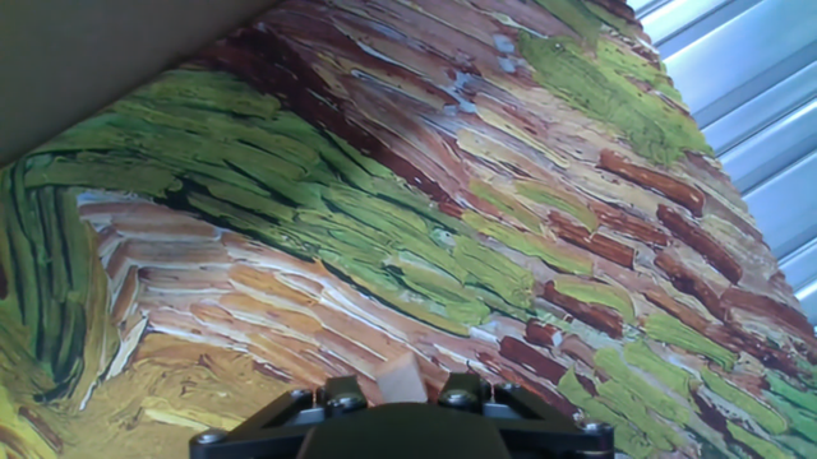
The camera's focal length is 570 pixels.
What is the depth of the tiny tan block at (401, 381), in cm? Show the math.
Real size: about 2.0 cm
Endpoints: (380, 389), (420, 376)
Size in pixels = sqrt((420 - 380)^2 + (389 - 376)^2) = 42 px
Depth = focal length * real size / size in pixels = 570 * 2.0 / 42 = 27.1 cm
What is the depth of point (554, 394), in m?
0.287
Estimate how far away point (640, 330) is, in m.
0.288
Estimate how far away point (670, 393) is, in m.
0.289
